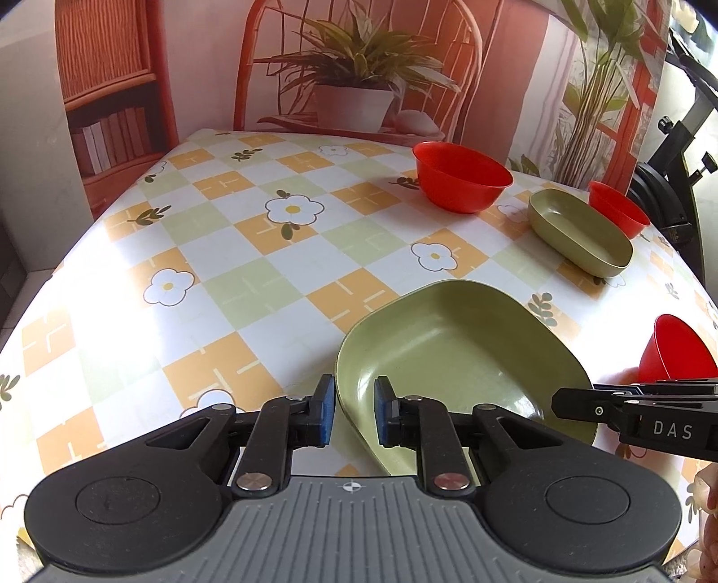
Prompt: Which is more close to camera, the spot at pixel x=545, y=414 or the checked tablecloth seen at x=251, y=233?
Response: spot at pixel x=545, y=414

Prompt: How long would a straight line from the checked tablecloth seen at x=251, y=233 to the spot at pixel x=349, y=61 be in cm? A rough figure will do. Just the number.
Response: 40

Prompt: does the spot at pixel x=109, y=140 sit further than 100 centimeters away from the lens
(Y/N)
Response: N

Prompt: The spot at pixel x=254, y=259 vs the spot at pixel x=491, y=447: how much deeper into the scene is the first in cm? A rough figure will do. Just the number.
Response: 19

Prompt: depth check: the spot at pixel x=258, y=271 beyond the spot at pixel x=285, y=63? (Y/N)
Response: N

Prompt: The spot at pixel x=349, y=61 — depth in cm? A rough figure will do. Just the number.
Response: 46

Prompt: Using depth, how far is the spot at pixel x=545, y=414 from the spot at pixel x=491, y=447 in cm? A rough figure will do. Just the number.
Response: 15

